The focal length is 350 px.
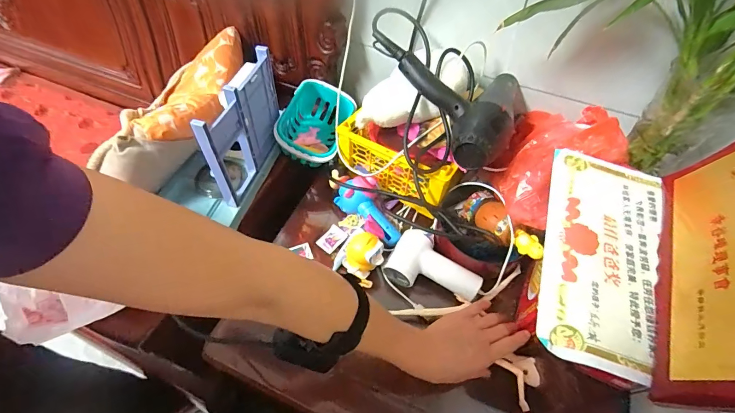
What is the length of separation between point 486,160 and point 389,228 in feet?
0.655

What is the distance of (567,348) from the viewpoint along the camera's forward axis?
1.204ft

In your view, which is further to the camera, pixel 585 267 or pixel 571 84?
pixel 571 84

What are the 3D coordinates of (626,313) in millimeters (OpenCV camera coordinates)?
(282, 117, 384)

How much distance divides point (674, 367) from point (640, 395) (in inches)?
9.27

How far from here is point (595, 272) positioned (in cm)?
40.9

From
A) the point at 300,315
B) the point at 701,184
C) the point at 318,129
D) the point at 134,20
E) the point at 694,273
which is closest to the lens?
the point at 300,315

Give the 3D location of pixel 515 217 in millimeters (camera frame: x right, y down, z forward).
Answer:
(226, 17, 537)

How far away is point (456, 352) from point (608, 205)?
0.276 metres

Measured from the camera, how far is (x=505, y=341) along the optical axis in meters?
0.476

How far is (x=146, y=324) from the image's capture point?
0.506m

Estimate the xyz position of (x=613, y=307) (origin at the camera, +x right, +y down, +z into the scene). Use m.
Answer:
(0.270, 0.111, 0.386)

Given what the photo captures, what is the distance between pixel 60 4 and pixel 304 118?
31.56 inches

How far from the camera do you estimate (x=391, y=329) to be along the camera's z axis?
40.7 centimetres

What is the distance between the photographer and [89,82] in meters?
1.056

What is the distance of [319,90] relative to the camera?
28.90 inches

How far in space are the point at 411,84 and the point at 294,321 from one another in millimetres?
432

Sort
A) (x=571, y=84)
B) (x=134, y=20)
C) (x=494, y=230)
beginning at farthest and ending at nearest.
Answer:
1. (x=134, y=20)
2. (x=571, y=84)
3. (x=494, y=230)

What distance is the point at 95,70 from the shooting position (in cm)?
100.9

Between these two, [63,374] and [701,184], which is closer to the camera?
[701,184]

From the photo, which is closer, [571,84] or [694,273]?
[694,273]

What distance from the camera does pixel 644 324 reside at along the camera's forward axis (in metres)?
0.378

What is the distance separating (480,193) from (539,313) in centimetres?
25.8
